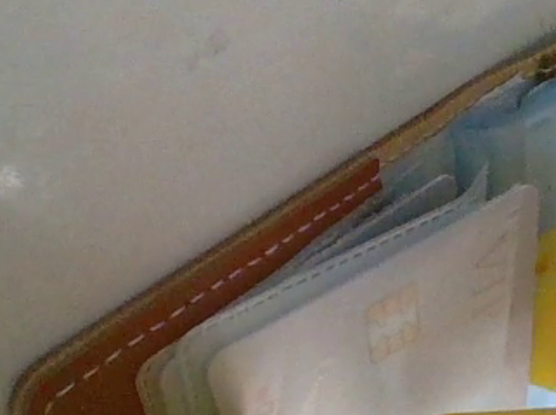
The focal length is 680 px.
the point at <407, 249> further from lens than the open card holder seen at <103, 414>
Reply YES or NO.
YES.

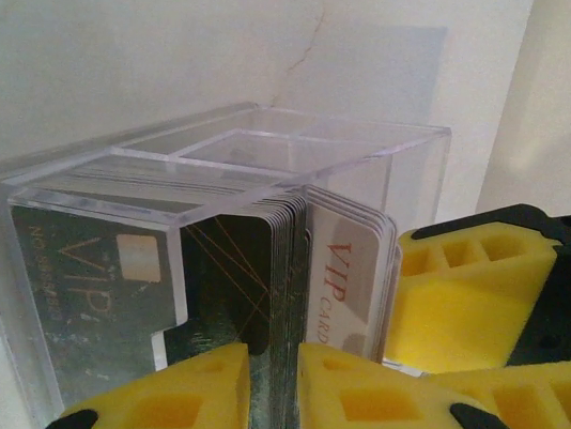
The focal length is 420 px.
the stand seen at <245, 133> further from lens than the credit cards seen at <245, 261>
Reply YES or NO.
YES.

